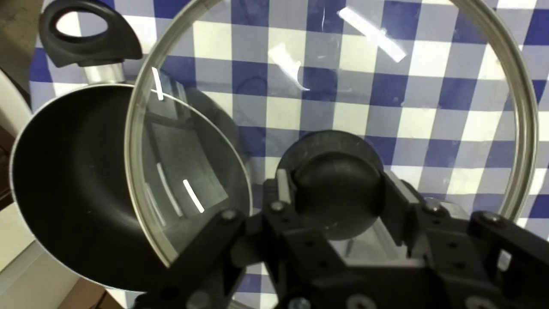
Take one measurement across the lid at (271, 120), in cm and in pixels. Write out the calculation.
True size ≈ 24.1 cm
Edges: (126, 140), (532, 86)
Size in the image = √((532 - 126)² + (140 - 86)²) = 410 px
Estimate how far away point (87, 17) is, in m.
0.36
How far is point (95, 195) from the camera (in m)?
0.43
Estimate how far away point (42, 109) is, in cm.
29.3
